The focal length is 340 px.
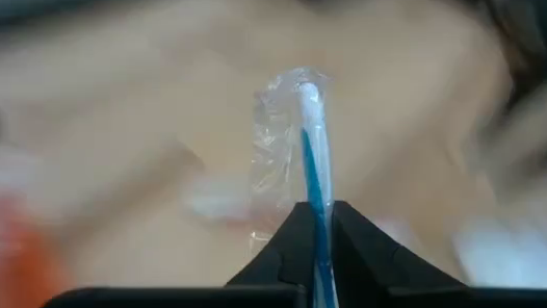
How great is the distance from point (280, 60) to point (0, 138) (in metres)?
0.247

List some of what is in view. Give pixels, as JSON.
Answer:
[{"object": "wrapped blue toothbrush", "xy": [313, 163]}]

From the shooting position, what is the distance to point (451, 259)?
0.824 ft

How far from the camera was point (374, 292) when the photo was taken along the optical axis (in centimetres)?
6.0

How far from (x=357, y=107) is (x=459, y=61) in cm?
17.6

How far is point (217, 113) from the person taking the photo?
0.304m

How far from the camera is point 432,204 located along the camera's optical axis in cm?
27.8

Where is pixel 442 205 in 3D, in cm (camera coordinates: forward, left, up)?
(27.8, -14.5, -4.4)

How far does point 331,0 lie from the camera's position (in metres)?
0.442

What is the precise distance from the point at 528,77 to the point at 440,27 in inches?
11.33

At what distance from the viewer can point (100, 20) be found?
1.166ft

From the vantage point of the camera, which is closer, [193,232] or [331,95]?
[193,232]

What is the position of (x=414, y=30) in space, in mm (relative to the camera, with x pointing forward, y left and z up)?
(429, -185, 161)

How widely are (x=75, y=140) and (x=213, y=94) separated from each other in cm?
11.8

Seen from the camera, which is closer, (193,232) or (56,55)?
(193,232)

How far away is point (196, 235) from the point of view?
0.239 meters

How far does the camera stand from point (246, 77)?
0.336 m

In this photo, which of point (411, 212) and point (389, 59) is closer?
point (411, 212)
